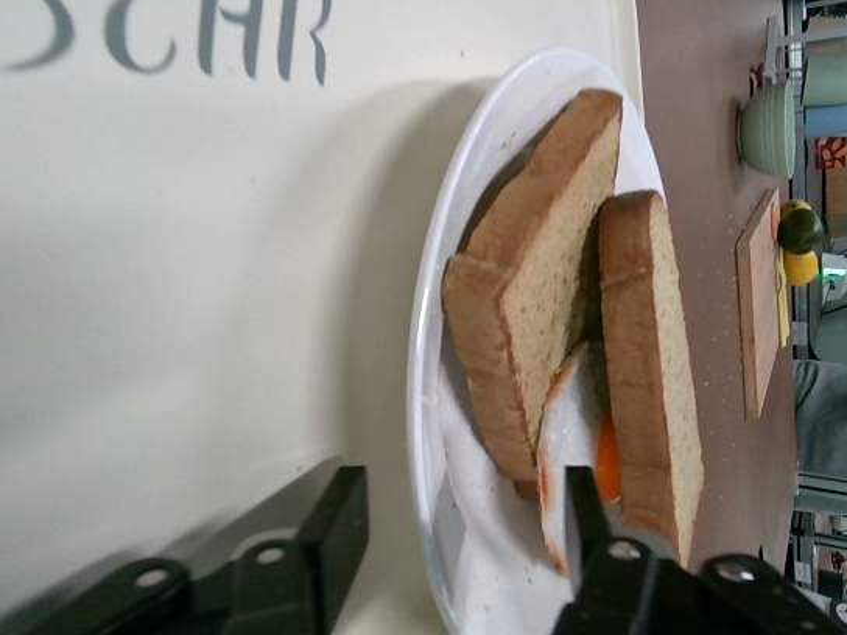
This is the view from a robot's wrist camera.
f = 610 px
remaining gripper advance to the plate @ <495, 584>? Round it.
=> Around 3 cm
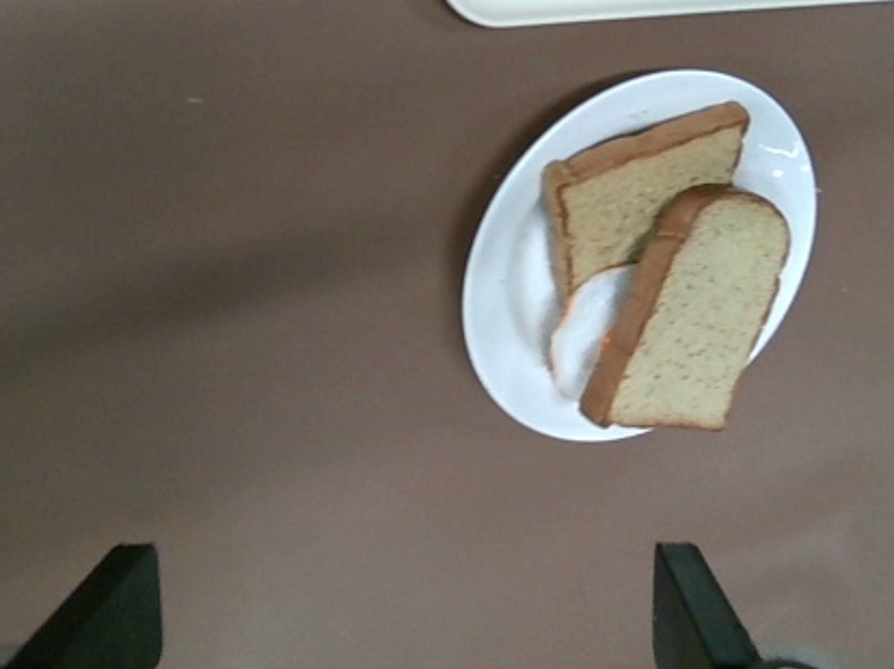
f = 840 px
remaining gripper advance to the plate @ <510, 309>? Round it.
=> Around 29 cm
